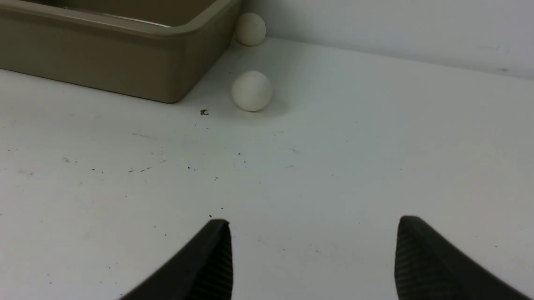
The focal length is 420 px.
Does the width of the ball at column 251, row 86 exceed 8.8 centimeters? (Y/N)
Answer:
N
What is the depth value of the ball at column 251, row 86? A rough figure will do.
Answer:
roughly 41 centimeters
